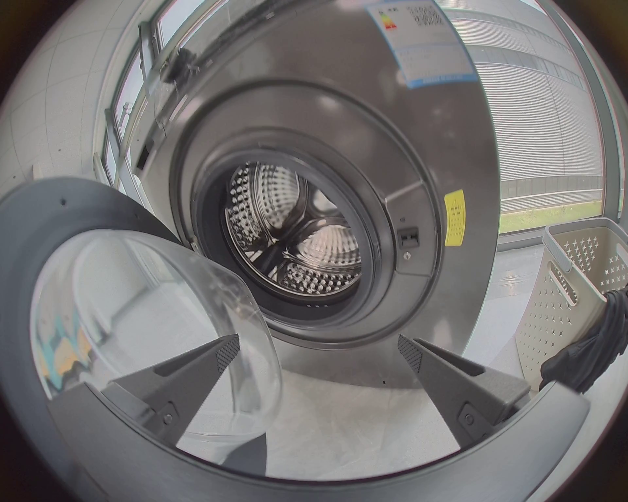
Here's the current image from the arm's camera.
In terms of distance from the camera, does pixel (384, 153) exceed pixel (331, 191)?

No.

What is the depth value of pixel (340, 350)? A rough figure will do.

~311 mm.

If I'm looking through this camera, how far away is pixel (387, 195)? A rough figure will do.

~147 mm.

